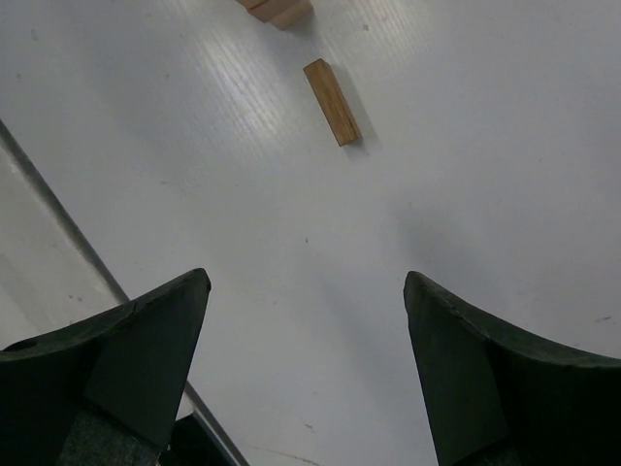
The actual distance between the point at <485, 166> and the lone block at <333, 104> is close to 12.1 centimetres.
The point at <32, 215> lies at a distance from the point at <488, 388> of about 43.4 centimetres.
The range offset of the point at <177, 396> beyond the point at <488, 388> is 4.7 centimetres.
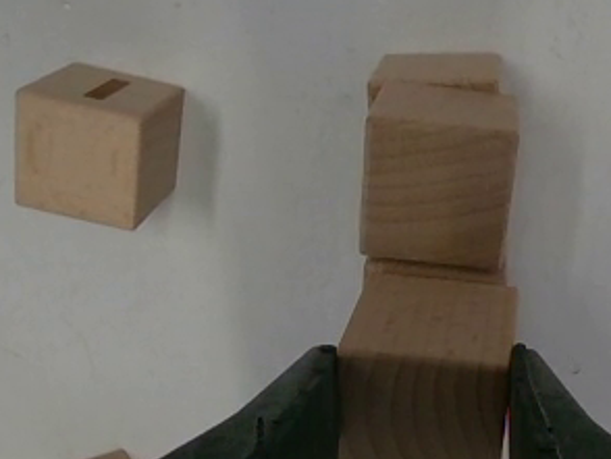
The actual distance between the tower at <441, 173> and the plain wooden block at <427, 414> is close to 4.6 centimetres.
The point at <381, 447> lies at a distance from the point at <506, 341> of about 3.0 centimetres.
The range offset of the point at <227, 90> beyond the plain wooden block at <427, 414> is 7.8 centimetres.
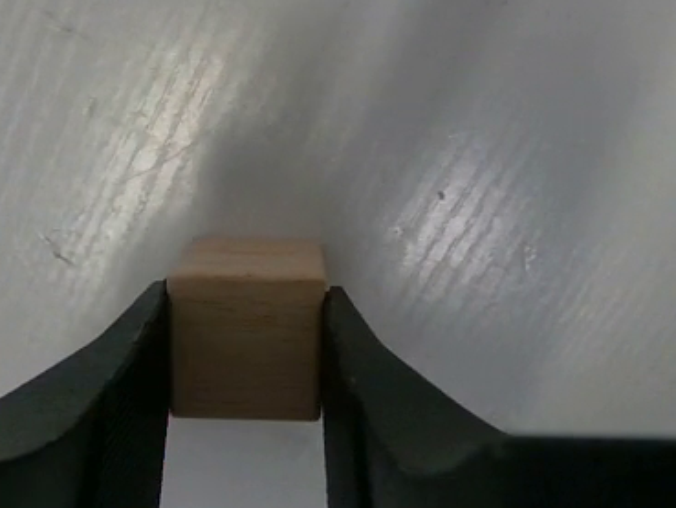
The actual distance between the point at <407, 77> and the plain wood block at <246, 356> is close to 6.8 centimetres.
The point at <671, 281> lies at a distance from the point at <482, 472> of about 14.1 centimetres.
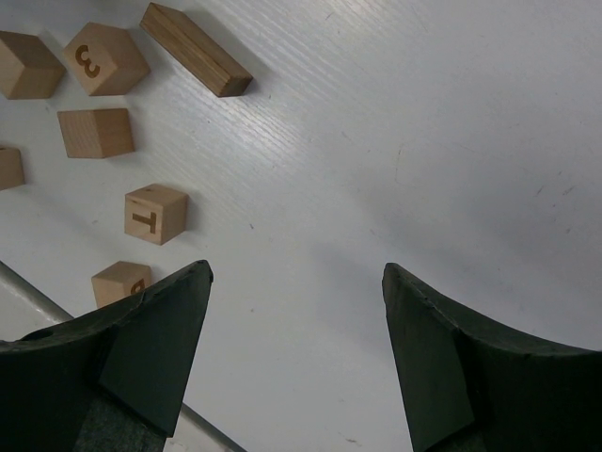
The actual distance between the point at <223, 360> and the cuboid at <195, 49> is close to 23.5 centimetres.
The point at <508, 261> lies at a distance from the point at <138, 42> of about 26.6 centimetres.
